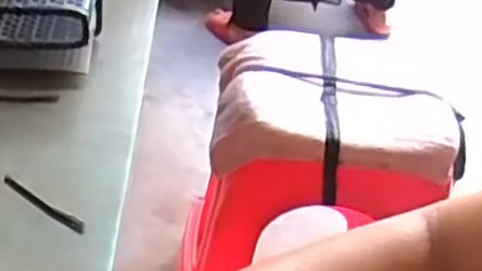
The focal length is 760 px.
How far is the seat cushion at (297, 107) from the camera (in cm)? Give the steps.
Opposite edges: (215, 113), (457, 122)
Real size ≈ 33.8 cm
Size in pixels = sqrt((457 - 215)^2 + (122 - 113)^2) = 242 px
Distance = focal length * real size / size in pixels = 760 * 33.8 / 242 = 106.1 cm
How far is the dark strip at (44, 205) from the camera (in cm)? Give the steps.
Opposite edges: (3, 179), (84, 230)
Real size ≈ 8.0 cm
Size in pixels = sqrt((84 - 3)^2 + (230 - 179)^2) = 96 px
Distance = focal length * real size / size in pixels = 760 * 8.0 / 96 = 63.3 cm
